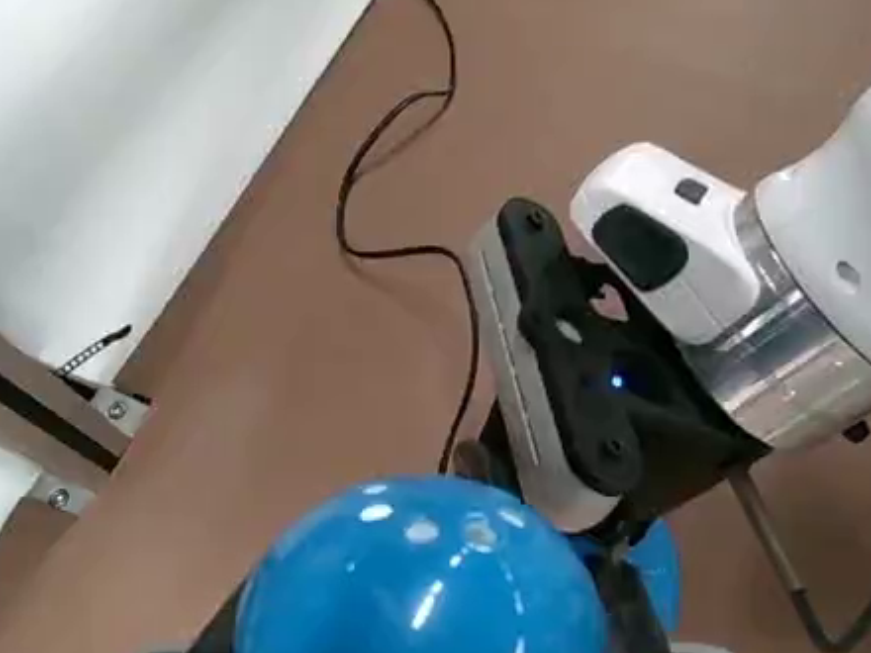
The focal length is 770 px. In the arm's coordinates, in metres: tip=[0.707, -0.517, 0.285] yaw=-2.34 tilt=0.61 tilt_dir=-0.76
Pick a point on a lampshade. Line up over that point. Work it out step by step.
Lampshade: pixel (420, 638)
Going straight down, the gripper lands at: (451, 590)
Offset right in the picture: about -0.002 m
Offset up in the picture: about -0.014 m
Picture right, in the arm's axes = (cos(yaw), sin(yaw)) = (cos(-2.34), sin(-2.34)) = (-0.696, -0.718)
Picture up, in the arm's axes = (-sin(yaw), cos(yaw)) = (0.718, -0.696)
Move = offset right * picture right + offset up * picture up = -0.002 * (-0.696, -0.718) + (-0.014) * (0.718, -0.696) = (-0.009, 0.011) m
New position = tip + move = (0.707, -0.517) + (-0.009, 0.011) = (0.698, -0.506) m
Distance to move = sqrt((-0.009)^2 + 0.011^2) = 0.014 m
Lined up before moving (within 0.02 m)? 0.014 < 0.02, so yes
